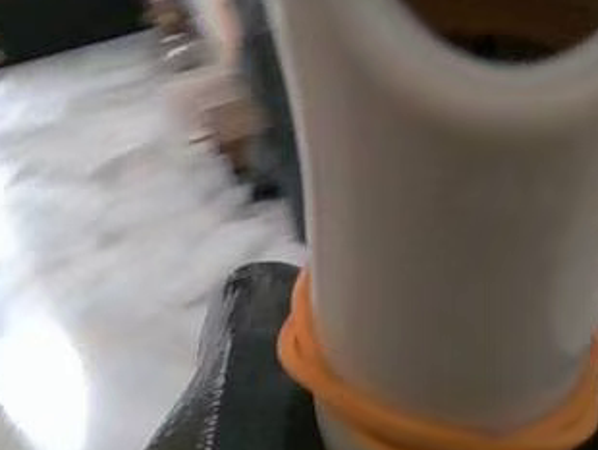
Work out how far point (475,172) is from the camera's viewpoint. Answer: 5.6 cm
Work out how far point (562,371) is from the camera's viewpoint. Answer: 5.9 cm
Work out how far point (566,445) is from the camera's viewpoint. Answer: 6.0 cm
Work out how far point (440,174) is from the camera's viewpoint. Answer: 5.7 cm
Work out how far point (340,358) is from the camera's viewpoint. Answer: 5.9 cm
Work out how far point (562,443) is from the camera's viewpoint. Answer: 6.0 cm
